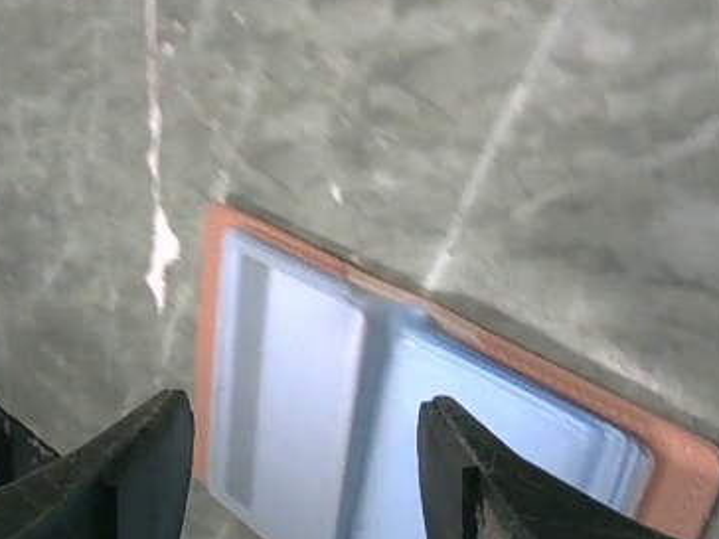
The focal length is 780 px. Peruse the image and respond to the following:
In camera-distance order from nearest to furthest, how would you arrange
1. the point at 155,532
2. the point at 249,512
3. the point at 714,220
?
the point at 155,532 → the point at 714,220 → the point at 249,512

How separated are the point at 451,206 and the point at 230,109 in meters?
0.082

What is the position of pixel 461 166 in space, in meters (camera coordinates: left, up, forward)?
(-0.023, 0.023, 0.181)

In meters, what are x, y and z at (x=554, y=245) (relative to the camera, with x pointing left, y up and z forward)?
(-0.042, 0.005, 0.169)

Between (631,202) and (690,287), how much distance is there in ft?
0.066

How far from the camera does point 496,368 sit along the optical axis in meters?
0.175

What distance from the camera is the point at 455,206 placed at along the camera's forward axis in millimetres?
184

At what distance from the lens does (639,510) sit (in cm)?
16.5

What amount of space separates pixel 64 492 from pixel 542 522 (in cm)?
5.6

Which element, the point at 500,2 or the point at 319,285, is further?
the point at 319,285

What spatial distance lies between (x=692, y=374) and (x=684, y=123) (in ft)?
0.159

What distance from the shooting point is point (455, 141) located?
0.181 meters

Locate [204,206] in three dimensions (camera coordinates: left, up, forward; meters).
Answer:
(0.050, 0.020, 0.249)

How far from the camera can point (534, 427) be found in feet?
0.549

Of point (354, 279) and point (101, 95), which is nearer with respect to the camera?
point (354, 279)

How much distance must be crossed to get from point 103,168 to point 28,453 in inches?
7.23

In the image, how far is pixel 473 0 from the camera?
0.171 meters

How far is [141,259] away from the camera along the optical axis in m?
0.281

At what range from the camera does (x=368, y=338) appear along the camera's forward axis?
196mm

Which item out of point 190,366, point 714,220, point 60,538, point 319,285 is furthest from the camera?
point 190,366

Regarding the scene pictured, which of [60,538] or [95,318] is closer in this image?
[60,538]

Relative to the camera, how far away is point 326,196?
0.695ft

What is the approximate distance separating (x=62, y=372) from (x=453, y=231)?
0.754 ft
